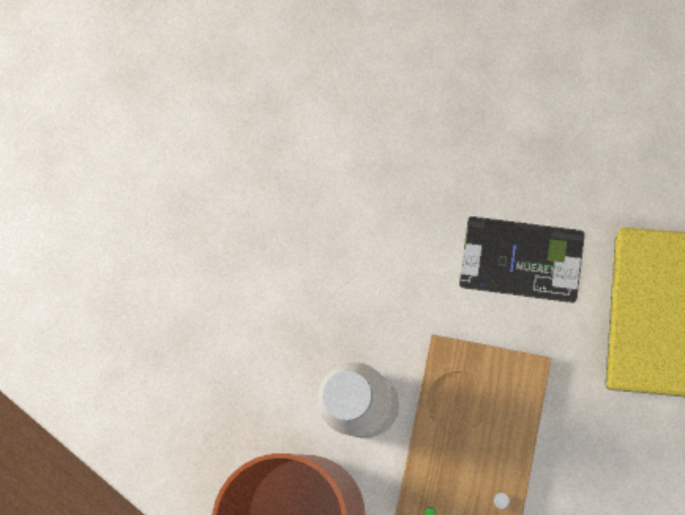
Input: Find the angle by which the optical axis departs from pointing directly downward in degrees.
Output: 12
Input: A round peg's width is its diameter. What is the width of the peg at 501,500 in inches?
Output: 0.4
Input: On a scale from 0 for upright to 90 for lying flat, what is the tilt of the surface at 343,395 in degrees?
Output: 90
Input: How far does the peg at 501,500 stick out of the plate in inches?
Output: 0.3
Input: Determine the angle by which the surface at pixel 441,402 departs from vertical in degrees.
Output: 90
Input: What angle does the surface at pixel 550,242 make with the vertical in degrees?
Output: 90
